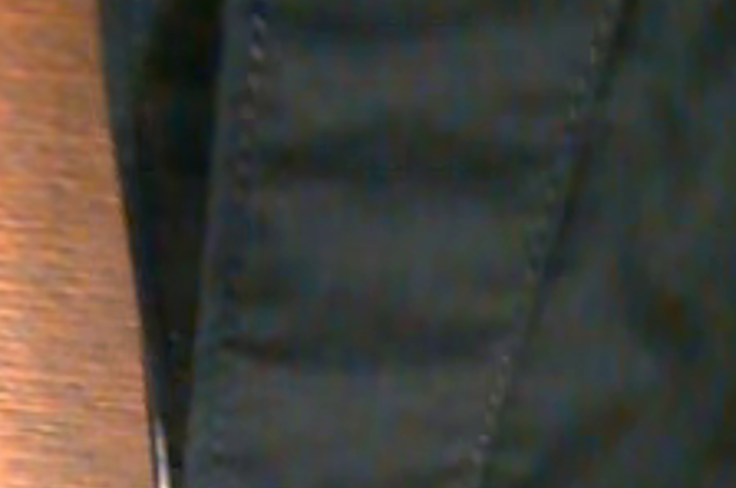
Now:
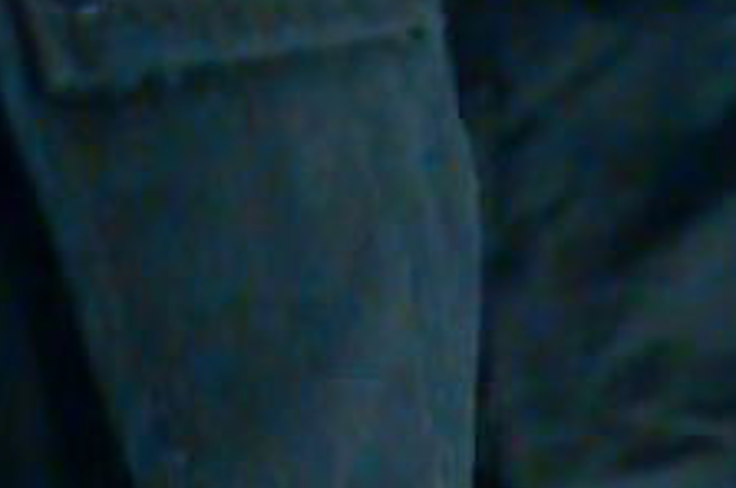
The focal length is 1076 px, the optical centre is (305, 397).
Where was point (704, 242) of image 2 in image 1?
out of view
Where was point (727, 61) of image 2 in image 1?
out of view
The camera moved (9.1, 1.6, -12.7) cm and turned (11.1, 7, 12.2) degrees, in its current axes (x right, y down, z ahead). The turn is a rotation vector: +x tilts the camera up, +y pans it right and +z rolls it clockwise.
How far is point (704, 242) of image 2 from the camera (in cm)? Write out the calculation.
Match in image 1: out of view, so can't triangulate
Estimated depth ≈ 28.6 cm
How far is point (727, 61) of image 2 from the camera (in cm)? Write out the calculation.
Match in image 1: out of view, so can't triangulate
Estimated depth ≈ 27.5 cm
